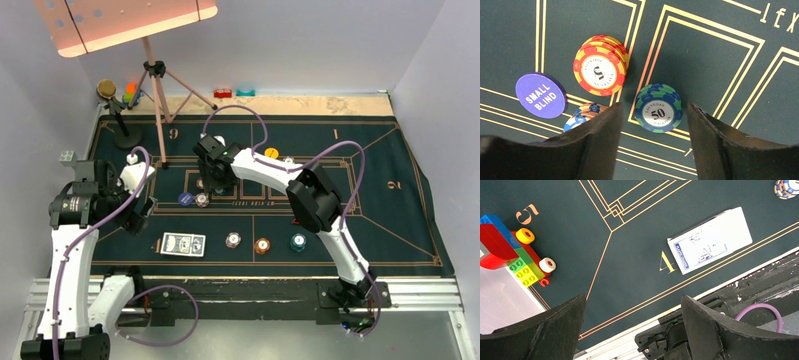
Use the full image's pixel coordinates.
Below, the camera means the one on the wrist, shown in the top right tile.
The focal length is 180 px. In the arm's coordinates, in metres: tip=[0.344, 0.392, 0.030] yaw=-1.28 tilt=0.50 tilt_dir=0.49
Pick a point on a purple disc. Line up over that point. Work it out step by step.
Purple disc: pixel (541, 95)
Where the gripper would land: (653, 115)
Gap right in the picture ≈ -0.105 m
Gap up in the picture ≈ 0.011 m
Picture right, in the arm's axes = (cos(yaw), sin(yaw)) = (cos(-1.28), sin(-1.28)) = (0.287, -0.958)
Picture up, in the arm's axes = (-sin(yaw), cos(yaw)) = (0.958, 0.287)
Move = gap right * picture right + gap up * picture up = -0.105 * (0.287, -0.958) + 0.011 * (0.958, 0.287) = (-0.020, 0.104) m
Goal = tip + move = (0.344, 0.392) + (-0.020, 0.104) = (0.324, 0.496) m
Length of the move = sqrt((-0.020)^2 + 0.104^2) = 0.106 m
Lined up before moving (within 0.02 m)? 0.106 >= 0.02, so no
